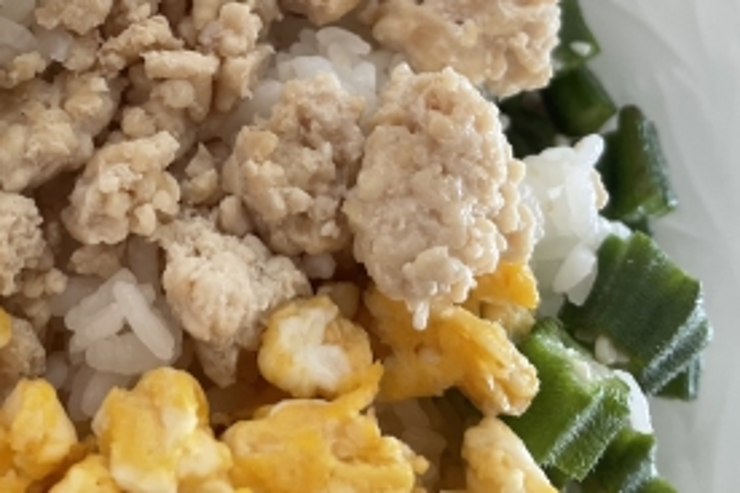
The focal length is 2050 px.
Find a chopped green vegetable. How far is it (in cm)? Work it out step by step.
Position in the image: (642, 312)
Edge pixels: (601, 247), (682, 373)
Apparent size = sqrt((682 - 601)^2 + (373 - 247)^2) = 150 px
Physical size ≈ 2.4 cm
Depth = focal length * physical size / apparent size = 2050 * 2.4 / 150 = 32.8 cm
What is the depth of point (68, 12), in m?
0.307
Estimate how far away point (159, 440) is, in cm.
28.2
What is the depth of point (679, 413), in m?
0.341
